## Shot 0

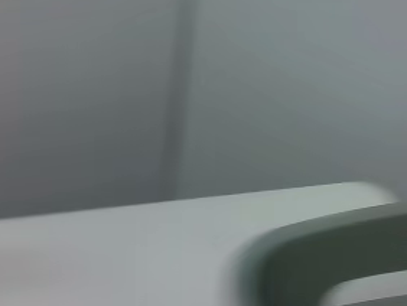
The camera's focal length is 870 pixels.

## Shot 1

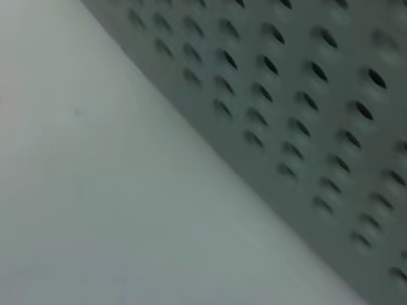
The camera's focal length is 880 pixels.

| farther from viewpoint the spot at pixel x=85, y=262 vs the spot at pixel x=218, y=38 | spot at pixel x=85, y=262 |
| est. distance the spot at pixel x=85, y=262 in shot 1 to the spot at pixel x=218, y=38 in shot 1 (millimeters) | 75 |
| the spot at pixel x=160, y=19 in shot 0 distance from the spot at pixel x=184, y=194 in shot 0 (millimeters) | 185 |
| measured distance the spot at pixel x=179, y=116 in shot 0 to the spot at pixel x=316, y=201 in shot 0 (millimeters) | 143 |
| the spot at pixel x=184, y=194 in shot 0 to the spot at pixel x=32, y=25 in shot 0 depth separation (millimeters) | 123 |
